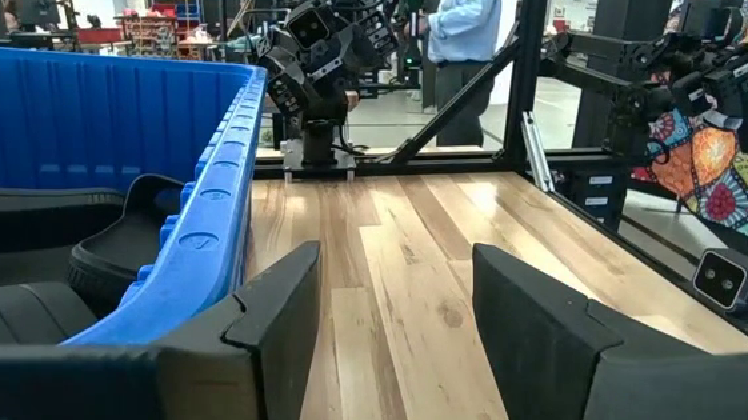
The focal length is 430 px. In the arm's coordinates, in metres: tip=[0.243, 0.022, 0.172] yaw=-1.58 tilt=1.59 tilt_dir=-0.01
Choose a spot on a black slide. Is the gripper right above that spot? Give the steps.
Black slide: pixel (111, 256)
Spot straight below the gripper: below the picture
Offset right in the picture ~ -0.200 m
Offset up in the picture ~ 0.190 m
Picture right, in the arm's axes = (cos(yaw), sin(yaw)) = (cos(-1.58), sin(-1.58)) = (-0.009, -1.000)
Picture up, in the arm's axes = (-sin(yaw), cos(yaw)) = (1.000, -0.009)
Move = offset right * picture right + offset up * picture up = -0.200 * (-0.009, -1.000) + 0.190 * (1.000, -0.009) = (0.192, 0.198) m
New position = tip + move = (0.243, 0.022) + (0.192, 0.198) = (0.435, 0.220) m
Length of the move = sqrt(0.192**2 + 0.198**2) = 0.276 m
Lined up (within 0.02 m)? 0.276 >= 0.02, so no
